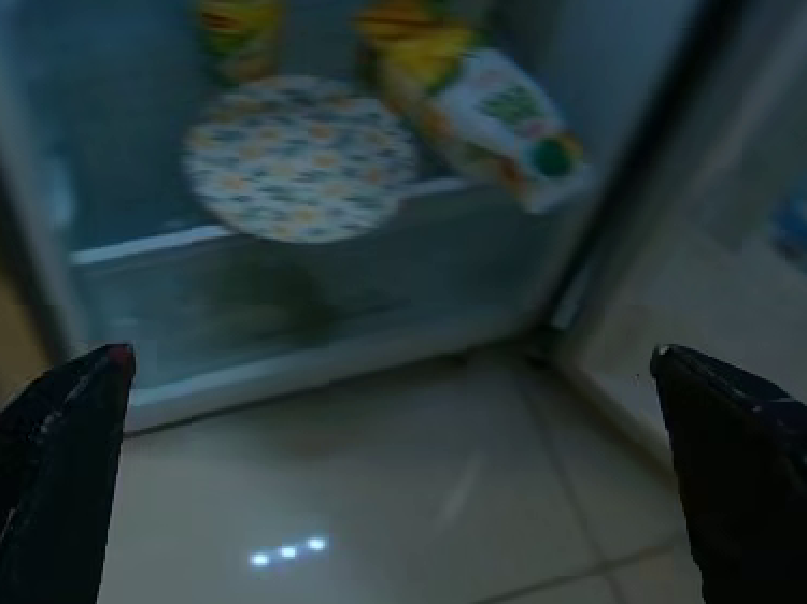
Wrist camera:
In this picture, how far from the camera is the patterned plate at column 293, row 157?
Approximately 57.0 centimetres.
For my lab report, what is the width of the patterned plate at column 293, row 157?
15.3 centimetres wide.
